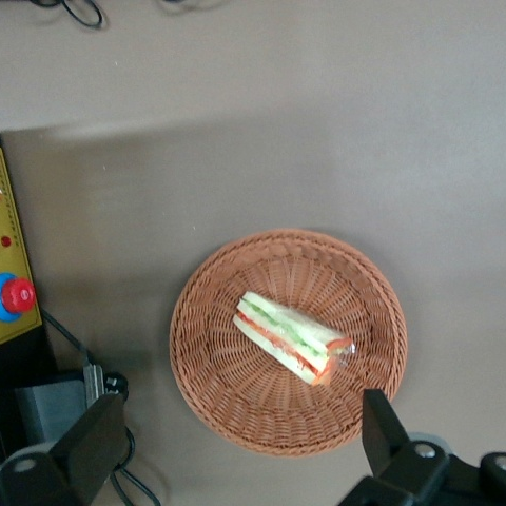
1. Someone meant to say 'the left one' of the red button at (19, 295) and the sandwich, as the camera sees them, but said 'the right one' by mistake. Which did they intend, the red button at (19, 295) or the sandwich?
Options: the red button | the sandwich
the red button
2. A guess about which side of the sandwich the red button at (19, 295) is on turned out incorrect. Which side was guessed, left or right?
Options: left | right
right
